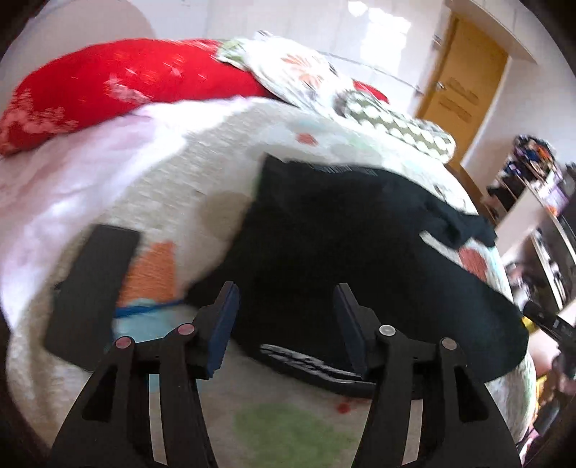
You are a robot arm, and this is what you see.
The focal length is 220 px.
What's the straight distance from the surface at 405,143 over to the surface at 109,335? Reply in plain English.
Approximately 80.3 cm.
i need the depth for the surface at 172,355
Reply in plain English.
It's roughly 6.0 cm from the lens.
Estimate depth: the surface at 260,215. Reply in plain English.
I'd say 25.0 cm.
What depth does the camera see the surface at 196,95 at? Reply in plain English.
50.1 cm.
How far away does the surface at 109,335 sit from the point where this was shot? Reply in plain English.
The depth is 13.1 cm.
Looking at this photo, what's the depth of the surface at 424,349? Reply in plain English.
6.4 cm from the camera.
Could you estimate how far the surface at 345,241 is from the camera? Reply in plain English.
It's 24.5 cm away.
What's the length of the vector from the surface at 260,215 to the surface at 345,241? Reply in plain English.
They're about 10.0 cm apart.
